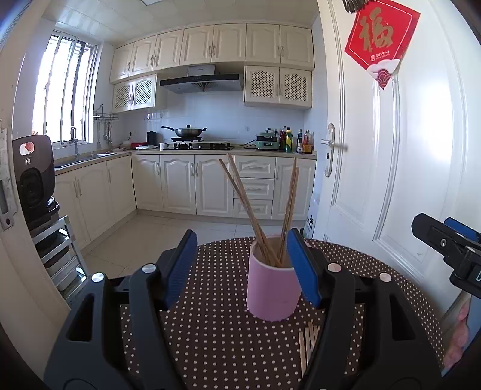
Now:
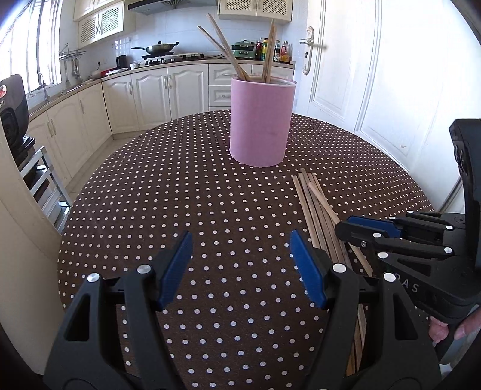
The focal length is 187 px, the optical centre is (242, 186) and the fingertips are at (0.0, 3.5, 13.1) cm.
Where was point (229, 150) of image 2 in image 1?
[245, 300]
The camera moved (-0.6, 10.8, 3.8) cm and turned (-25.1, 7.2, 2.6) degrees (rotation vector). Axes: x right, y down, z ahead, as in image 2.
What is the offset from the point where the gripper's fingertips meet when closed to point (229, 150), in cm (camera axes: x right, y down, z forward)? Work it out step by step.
In image 1: (245, 300)
Lens distortion: too large to triangulate
Estimated depth ≈ 27.1 cm
Right of the camera = (x − centre x) × depth / focal length = (229 − 242) × 27.1 / 187 = -1.9 cm
Down from the camera = (y − centre y) × depth / focal length = (150 − 186) × 27.1 / 187 = -5.2 cm
Offset = (right, down, depth) − fingertips = (-1.9, -5.2, 27.1) − (0.0, 3.5, 13.1) = (-1.9, -8.7, 14.0) cm
Is that point where the fingertips would close? no
